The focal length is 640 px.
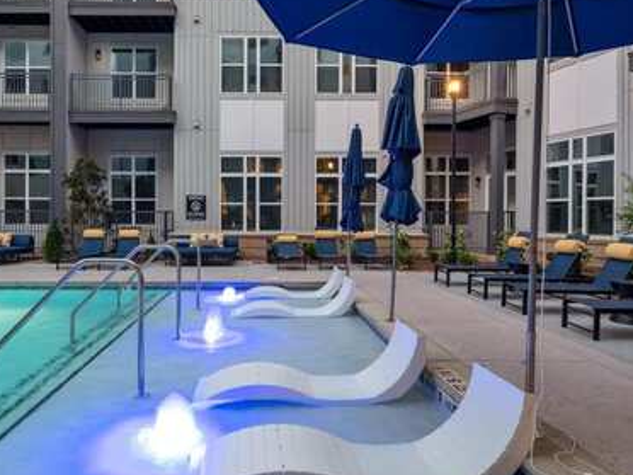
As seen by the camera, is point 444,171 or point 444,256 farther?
point 444,171

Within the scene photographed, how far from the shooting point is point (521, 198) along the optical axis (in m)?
17.5

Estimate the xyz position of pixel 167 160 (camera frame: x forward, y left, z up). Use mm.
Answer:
(20402, 4861, 2497)

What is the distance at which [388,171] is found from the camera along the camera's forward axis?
8.96 meters

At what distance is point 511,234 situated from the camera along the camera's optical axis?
648 inches

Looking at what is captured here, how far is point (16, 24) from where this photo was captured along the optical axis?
19661mm

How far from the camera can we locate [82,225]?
18.6 metres

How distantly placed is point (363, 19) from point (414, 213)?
4076mm

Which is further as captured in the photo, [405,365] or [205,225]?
[205,225]

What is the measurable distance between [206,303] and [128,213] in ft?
31.1

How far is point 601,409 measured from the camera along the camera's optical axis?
4.95 meters

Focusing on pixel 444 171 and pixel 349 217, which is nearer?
pixel 349 217

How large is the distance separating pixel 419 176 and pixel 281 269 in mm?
5802

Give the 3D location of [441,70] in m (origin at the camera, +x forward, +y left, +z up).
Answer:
(21.57, -4.16, 5.60)

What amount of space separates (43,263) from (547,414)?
16.5 m

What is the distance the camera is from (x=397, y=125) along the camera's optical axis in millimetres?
8176

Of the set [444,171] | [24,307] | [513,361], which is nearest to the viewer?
[513,361]

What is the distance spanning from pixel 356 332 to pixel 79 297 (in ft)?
22.1

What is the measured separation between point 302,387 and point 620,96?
11.0 metres

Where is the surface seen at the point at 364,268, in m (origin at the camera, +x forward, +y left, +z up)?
(17.77, -1.31, -0.84)

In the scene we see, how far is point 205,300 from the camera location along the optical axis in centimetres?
1201

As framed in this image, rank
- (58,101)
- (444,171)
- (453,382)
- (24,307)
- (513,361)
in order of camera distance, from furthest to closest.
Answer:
(444,171), (58,101), (24,307), (513,361), (453,382)

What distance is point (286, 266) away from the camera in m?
17.7
